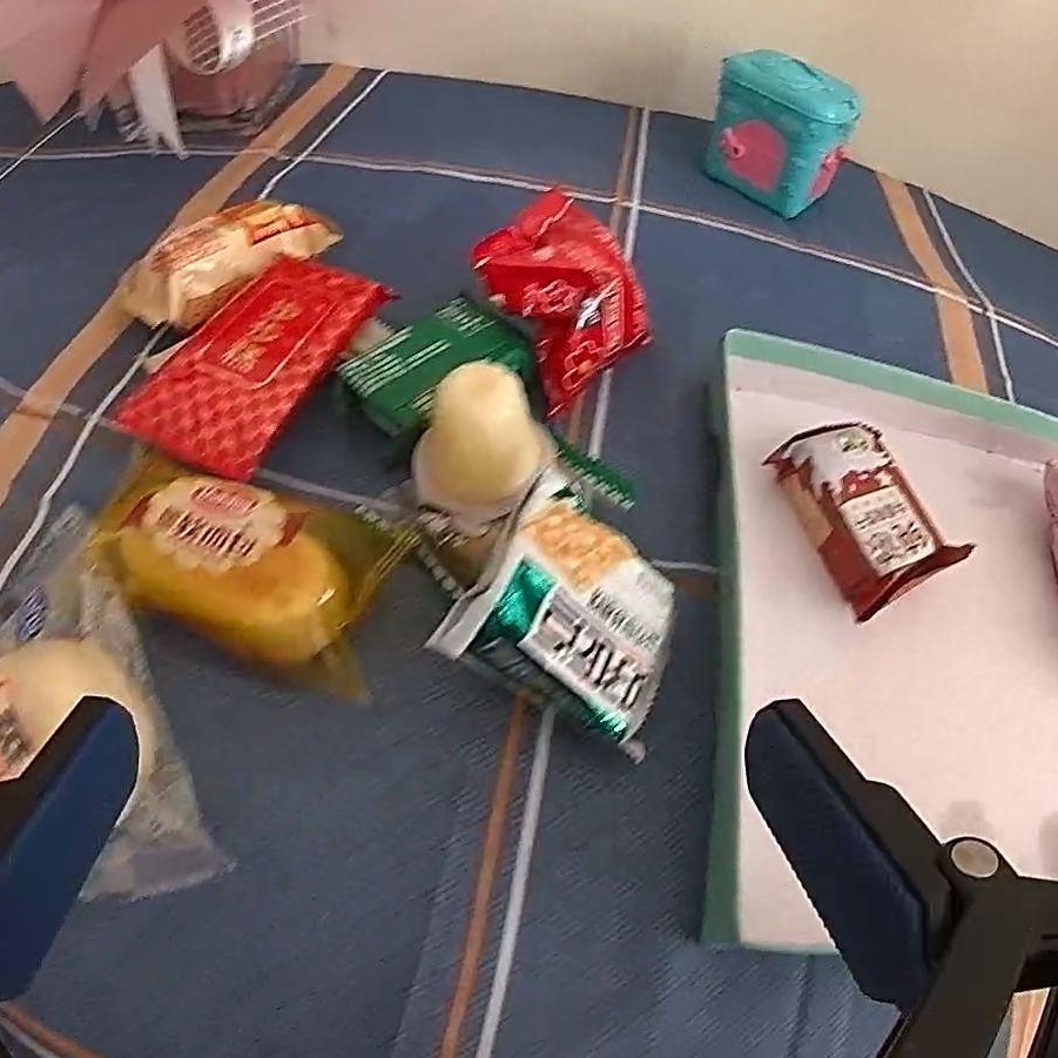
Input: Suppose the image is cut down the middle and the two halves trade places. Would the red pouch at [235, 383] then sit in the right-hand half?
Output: Yes
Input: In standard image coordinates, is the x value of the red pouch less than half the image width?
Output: Yes
